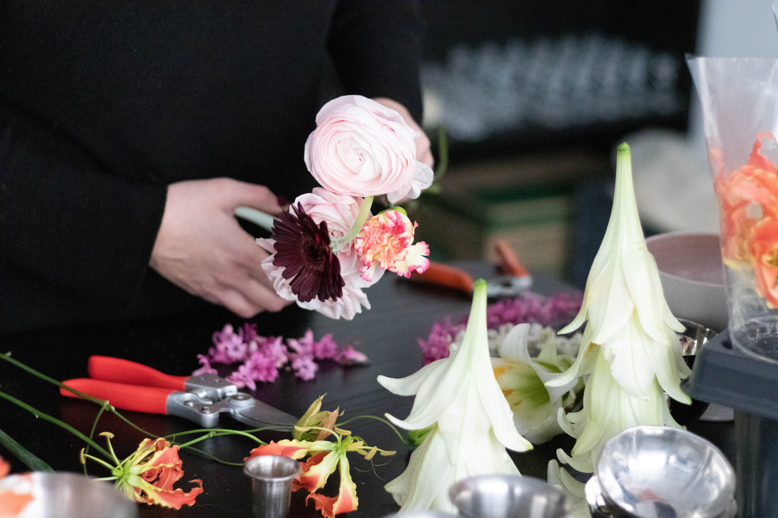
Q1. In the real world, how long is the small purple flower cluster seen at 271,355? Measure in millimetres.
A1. 157 millimetres

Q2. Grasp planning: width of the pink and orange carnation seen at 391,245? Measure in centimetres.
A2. 5.3 centimetres

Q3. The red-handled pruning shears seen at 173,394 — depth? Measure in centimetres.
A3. 89.8 centimetres

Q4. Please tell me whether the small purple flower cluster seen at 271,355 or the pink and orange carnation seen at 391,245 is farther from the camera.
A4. the small purple flower cluster

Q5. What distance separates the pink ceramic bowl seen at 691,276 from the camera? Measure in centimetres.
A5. 99.3 centimetres

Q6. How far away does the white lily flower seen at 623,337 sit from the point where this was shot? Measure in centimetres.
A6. 77.3 centimetres

